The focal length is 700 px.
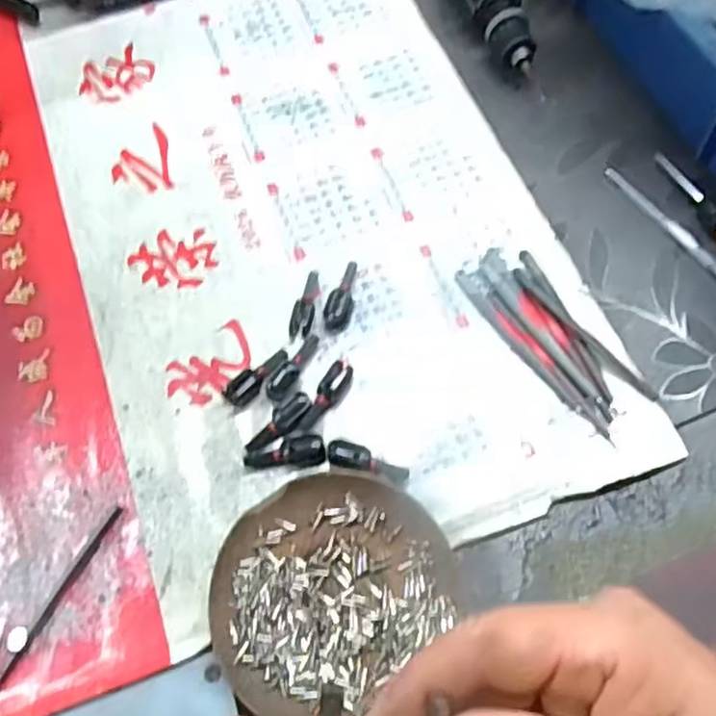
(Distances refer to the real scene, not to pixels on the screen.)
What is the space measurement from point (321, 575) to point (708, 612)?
7.17 inches

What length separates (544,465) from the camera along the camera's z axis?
0.360 m

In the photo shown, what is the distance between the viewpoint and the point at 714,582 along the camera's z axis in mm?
336

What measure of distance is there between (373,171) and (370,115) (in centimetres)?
4.9

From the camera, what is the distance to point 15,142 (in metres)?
0.486

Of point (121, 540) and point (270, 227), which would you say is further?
point (270, 227)

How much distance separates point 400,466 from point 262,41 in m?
0.333

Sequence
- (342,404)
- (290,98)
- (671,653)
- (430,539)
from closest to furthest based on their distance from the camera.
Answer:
(671,653) → (430,539) → (342,404) → (290,98)

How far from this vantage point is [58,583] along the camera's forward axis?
13.88 inches

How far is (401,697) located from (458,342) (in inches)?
9.12

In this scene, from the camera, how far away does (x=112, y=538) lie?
36.1 cm

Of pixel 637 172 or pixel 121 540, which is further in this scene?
pixel 637 172

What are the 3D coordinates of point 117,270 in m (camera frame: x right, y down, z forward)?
(-0.148, -0.054, 0.435)

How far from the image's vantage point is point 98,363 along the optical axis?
40.7cm

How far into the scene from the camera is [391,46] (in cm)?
49.8

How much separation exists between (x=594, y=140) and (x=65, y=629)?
0.417 m

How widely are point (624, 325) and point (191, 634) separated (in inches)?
11.03

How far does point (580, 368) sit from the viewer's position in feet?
1.249

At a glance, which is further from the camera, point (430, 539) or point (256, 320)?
point (256, 320)

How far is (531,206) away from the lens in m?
0.433

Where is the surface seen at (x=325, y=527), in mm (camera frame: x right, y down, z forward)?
(-16, 84, 348)

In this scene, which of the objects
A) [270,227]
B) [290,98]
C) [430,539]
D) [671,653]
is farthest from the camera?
[290,98]

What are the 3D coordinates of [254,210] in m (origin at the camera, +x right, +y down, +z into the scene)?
(-0.066, -0.094, 0.447)
